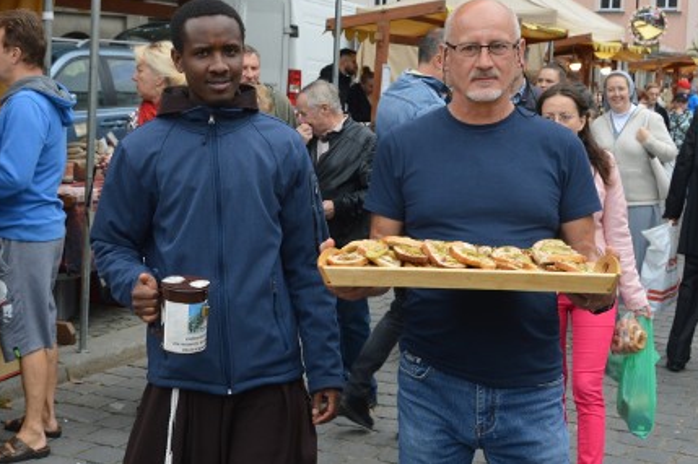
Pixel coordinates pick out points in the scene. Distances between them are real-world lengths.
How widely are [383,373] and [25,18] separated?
3228mm

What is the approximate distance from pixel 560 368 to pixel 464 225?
47cm

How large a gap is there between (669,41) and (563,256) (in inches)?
2079

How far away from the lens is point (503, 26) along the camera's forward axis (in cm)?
286

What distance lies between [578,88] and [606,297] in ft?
6.36

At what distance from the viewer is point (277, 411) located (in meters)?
2.99

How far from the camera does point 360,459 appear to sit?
538cm

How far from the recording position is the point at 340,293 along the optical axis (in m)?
2.75

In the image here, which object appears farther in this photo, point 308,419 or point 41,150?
point 41,150

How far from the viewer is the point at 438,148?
2.89 m

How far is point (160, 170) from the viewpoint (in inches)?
116

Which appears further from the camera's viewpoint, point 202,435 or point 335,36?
point 335,36

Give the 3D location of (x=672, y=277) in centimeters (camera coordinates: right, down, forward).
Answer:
(246, 35, 837)

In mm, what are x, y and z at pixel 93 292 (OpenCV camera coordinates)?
(-1894, 446, 8120)

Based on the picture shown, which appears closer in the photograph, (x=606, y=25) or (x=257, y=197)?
(x=257, y=197)

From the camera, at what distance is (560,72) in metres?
7.78

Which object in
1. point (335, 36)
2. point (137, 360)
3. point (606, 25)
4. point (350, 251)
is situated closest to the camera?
point (350, 251)

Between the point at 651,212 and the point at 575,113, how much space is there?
3.23 meters

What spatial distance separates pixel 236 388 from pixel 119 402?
3447 mm

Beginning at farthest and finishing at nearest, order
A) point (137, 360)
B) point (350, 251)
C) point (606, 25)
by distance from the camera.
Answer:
point (606, 25) > point (137, 360) > point (350, 251)

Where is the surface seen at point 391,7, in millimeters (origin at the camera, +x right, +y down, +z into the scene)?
(493, -2619, 12774)

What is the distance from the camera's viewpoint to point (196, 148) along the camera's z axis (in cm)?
295

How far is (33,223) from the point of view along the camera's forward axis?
5.10 meters
